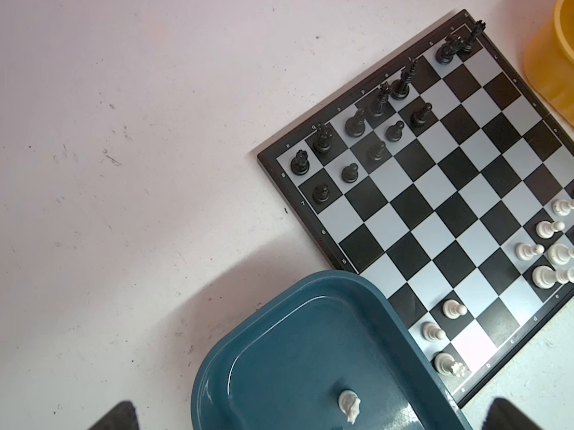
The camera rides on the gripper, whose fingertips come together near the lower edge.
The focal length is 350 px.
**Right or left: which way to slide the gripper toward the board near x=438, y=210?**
right

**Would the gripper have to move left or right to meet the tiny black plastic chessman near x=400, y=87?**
right

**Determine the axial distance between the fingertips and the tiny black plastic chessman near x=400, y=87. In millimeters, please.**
299 millimeters

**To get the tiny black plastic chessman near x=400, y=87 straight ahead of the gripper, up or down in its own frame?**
up

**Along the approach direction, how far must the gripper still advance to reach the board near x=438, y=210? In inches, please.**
9.7 inches

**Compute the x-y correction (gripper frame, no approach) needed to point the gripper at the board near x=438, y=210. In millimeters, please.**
right 131 millimeters, down 52 millimeters

